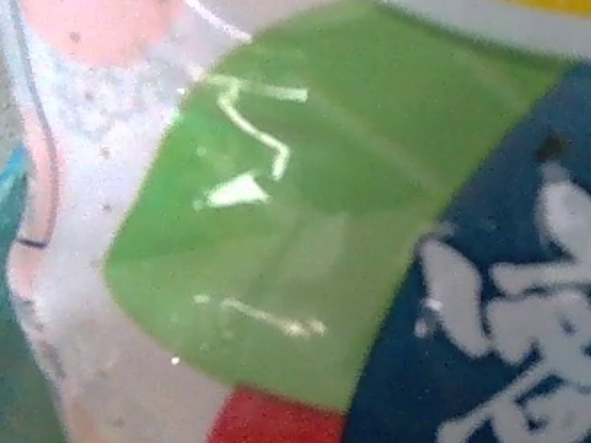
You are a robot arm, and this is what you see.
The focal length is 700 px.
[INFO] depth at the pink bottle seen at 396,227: 52 mm.
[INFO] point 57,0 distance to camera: 59 mm.
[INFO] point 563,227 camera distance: 52 mm.
